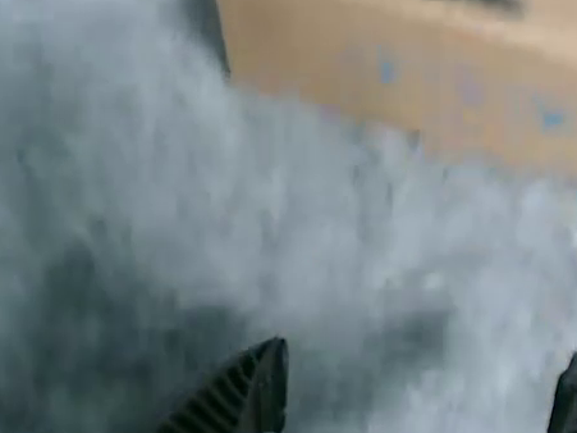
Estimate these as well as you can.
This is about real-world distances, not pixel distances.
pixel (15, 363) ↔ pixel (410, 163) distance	114 mm.
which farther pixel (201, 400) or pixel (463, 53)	Pixel (463, 53).
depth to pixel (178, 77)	175 mm.
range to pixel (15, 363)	144 mm.
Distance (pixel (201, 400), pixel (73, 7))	136 mm.
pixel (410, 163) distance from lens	163 mm.
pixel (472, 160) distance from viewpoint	164 mm.
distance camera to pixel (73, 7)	186 mm.
